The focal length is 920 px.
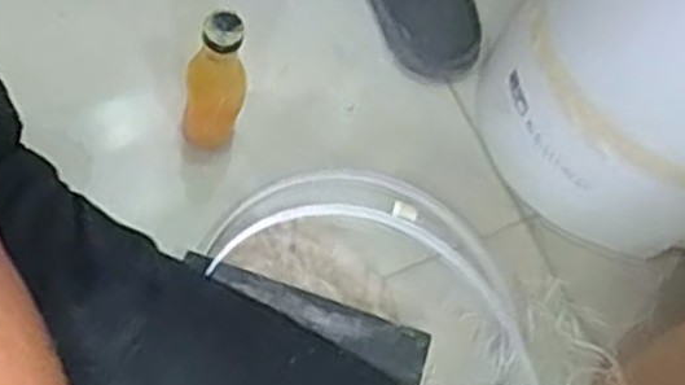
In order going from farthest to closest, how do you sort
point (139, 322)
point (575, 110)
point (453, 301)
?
point (453, 301) > point (575, 110) > point (139, 322)

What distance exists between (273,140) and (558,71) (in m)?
0.270

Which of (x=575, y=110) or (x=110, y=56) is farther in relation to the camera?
(x=110, y=56)

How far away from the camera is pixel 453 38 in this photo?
907mm

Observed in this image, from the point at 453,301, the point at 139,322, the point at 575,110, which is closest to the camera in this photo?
the point at 139,322

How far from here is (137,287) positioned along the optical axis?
39.5 cm

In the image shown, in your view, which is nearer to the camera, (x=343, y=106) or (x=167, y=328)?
(x=167, y=328)

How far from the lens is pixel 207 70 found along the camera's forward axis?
2.387ft

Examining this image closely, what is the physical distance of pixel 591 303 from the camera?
876 mm

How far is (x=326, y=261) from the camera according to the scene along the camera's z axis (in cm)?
84.1

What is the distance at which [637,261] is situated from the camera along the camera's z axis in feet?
2.927

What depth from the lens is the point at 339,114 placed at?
908mm

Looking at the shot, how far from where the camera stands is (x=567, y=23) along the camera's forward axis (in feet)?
2.472

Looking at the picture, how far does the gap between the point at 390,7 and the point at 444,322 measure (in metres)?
0.304

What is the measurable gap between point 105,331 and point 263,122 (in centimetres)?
53.0

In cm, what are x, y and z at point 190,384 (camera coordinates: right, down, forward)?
(-6.2, 7.7, 37.5)

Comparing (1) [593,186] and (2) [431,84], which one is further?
(2) [431,84]

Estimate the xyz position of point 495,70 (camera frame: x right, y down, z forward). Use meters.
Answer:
(0.133, -0.110, 0.850)

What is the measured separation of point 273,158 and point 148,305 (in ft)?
1.662

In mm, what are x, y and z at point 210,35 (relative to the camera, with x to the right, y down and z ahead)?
(-100, -118, 684)

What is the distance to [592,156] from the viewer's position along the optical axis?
0.776 m

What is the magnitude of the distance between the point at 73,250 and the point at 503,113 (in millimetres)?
531

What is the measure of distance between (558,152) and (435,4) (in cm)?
19.5
